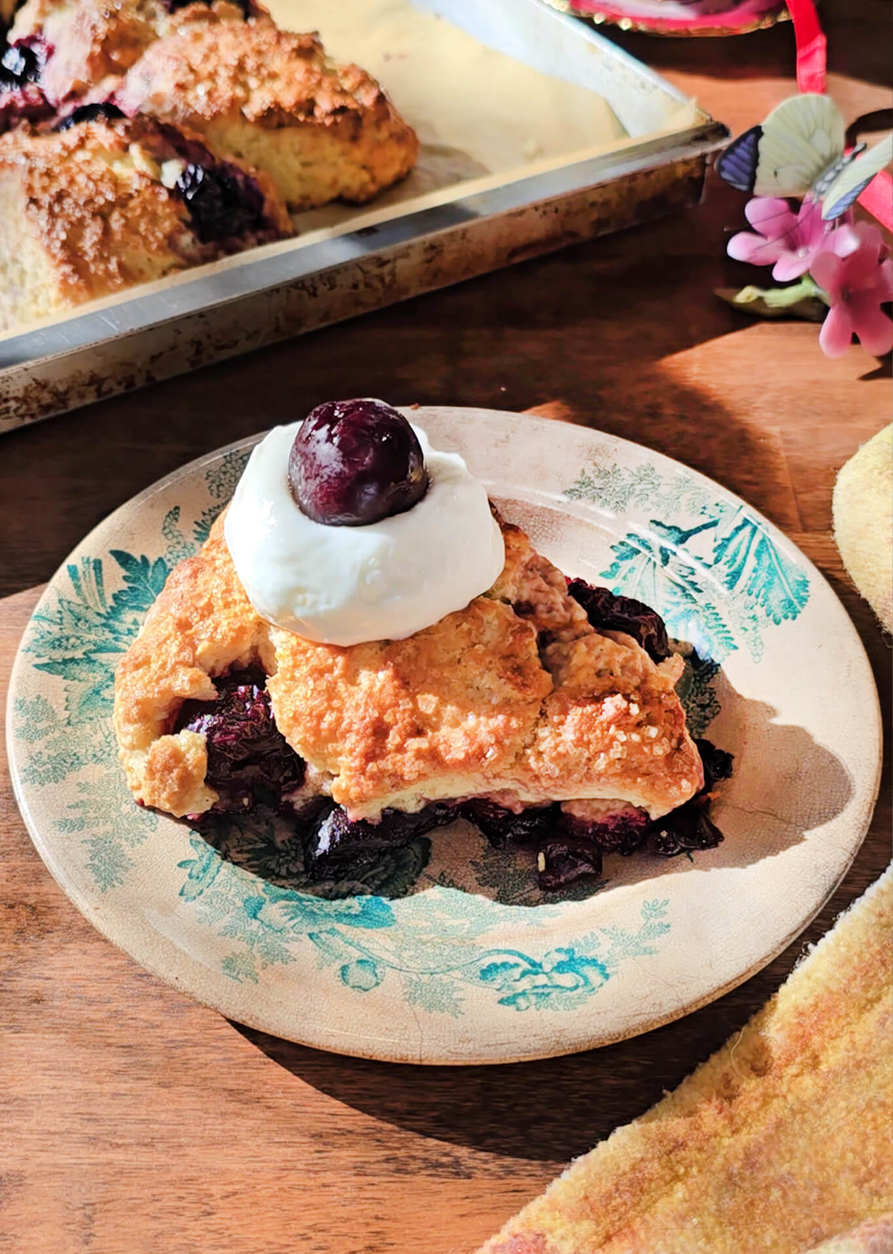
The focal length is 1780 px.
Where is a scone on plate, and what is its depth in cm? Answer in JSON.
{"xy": [405, 672], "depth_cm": 35.4}
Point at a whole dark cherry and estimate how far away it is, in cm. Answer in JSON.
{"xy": [355, 464], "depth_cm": 34.0}
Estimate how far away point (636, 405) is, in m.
0.488
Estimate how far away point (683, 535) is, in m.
0.407
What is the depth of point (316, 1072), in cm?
34.2
